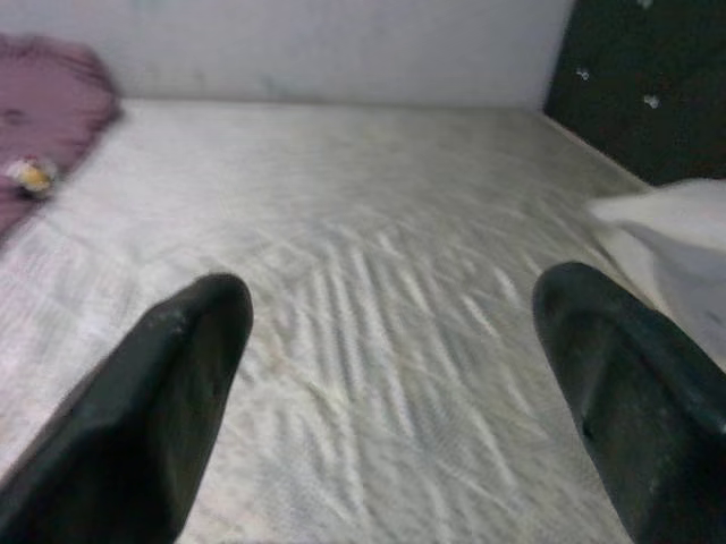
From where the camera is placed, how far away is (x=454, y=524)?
0.406 meters

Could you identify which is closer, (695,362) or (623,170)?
(695,362)

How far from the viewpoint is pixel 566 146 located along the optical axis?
122.5 cm

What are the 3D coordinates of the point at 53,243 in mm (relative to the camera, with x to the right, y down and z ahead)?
(-472, -43, 696)

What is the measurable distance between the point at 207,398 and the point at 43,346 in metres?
0.574

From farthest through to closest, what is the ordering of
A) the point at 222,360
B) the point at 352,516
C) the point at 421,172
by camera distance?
1. the point at 421,172
2. the point at 352,516
3. the point at 222,360

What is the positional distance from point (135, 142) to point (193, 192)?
27.9 cm

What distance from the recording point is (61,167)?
860mm

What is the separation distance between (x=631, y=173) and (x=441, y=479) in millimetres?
967

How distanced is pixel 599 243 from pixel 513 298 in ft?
0.894

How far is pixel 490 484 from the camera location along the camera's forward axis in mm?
439

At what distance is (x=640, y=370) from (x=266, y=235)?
723 millimetres

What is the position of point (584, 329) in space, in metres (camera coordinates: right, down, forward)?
(0.039, 0.010, 0.083)

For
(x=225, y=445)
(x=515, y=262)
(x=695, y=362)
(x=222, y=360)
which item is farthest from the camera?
(x=515, y=262)

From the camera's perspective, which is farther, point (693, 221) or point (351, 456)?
point (693, 221)

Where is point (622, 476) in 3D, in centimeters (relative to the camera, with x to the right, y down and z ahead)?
(4.1, 3.3, 7.4)

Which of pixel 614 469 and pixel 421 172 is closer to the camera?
pixel 614 469

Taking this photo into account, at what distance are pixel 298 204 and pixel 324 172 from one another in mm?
147

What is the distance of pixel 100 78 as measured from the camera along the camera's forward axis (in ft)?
3.765

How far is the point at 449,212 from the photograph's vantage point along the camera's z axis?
34.41 inches

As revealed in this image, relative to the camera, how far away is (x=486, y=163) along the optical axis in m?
1.079

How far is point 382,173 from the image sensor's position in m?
0.988

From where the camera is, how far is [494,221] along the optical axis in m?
0.865
